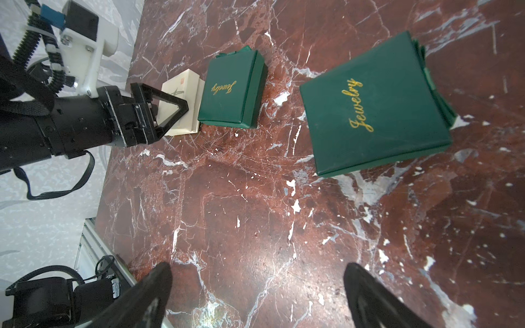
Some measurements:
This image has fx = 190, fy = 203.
Query: Relative to the gripper's current aim, how far over and up or down is the cream cardboard box at (x=184, y=85)? Report lengths in mm.
Result: left 112 millimetres, then up 62 millimetres
Query: In the end effector frame, what up/down move lines me up with the green box at (x=238, y=71)? Report lengths in mm.
Result: up 82 millimetres
Query: Does reaching the green box at (x=238, y=71) mean moving the hand left or right?
Result: left
